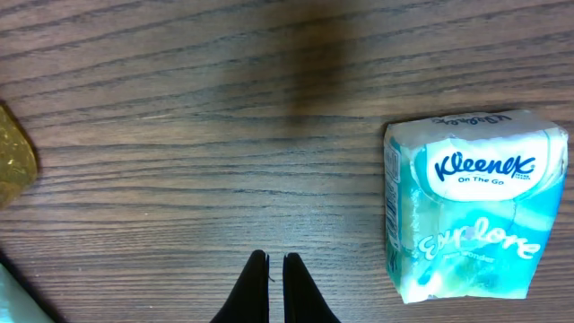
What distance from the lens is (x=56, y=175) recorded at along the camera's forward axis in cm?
13.2

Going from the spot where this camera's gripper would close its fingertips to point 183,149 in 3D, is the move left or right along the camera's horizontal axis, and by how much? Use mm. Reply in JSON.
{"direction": "left", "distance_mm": 43}

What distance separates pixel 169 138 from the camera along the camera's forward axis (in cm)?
12.1

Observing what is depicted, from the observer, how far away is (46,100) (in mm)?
116

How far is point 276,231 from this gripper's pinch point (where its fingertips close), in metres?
0.047

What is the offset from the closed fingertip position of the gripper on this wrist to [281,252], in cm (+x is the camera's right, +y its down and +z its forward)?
(-0.1, 1.2, 5.3)

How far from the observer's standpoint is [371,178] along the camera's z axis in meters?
0.125

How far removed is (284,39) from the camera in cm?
10.1

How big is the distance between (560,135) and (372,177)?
6.1 cm

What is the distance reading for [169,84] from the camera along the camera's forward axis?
4.35 inches

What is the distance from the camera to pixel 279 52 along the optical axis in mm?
103

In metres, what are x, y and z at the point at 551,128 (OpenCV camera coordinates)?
(0.082, -0.010, 0.089)

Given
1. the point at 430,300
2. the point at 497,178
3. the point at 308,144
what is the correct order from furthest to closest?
the point at 430,300, the point at 308,144, the point at 497,178

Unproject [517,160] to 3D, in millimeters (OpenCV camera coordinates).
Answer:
(73, 0, 91)

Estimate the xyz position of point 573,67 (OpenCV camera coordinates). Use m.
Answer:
(0.101, -0.032, 0.101)

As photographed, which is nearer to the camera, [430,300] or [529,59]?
[529,59]

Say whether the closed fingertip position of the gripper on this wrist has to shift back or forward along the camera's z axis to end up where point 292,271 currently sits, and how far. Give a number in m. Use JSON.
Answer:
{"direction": "back", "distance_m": 0.018}

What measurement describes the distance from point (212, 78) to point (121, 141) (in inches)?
1.96

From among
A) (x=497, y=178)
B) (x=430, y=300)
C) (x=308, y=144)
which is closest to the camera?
(x=497, y=178)

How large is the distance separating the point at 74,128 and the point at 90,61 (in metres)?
0.031

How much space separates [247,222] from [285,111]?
0.190 feet

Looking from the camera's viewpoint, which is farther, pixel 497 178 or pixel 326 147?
pixel 326 147

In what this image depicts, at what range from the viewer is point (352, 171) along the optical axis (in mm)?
124

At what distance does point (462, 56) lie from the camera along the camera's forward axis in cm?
10.1

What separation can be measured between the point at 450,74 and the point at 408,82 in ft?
0.049

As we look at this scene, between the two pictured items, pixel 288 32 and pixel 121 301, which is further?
pixel 121 301
